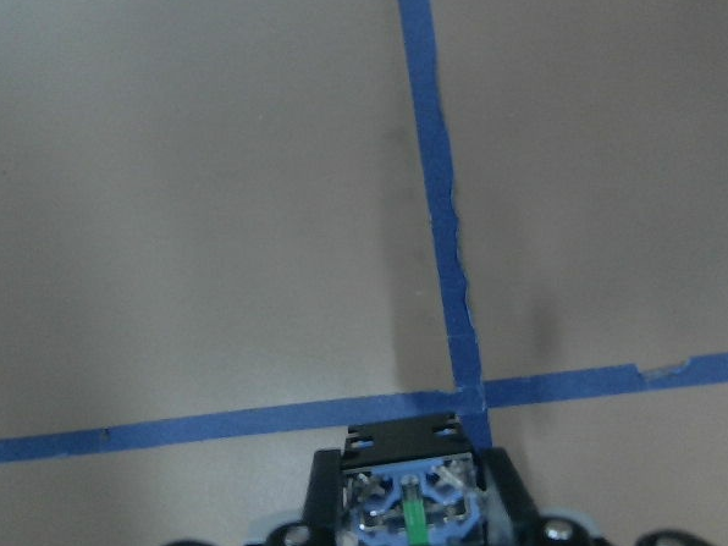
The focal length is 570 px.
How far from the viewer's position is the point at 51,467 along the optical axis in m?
0.223

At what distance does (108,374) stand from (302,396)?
0.075 meters

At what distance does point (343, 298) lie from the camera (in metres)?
0.196

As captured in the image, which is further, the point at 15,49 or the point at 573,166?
the point at 15,49

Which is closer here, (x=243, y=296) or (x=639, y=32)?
(x=639, y=32)

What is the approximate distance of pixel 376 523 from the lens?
146 millimetres

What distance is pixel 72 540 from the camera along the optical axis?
22.5 cm

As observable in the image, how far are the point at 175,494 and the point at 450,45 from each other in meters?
0.188

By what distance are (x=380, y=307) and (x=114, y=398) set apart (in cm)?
10.8

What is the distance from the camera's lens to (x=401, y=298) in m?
0.192

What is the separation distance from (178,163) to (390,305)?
0.292 ft

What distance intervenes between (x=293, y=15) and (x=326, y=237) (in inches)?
2.89

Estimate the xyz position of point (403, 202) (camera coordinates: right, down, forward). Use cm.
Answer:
(1.3, -2.4, 18.9)

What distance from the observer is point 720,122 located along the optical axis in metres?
0.171

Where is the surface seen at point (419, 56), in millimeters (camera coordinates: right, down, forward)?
(18, -69, 182)

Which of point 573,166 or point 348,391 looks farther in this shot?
point 348,391

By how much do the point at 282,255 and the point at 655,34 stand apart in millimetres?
136

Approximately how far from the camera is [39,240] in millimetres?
211

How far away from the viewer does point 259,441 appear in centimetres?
20.7

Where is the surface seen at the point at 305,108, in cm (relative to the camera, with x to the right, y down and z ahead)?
(-1.9, -5.5, 19.0)

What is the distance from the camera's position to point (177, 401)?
0.210 meters
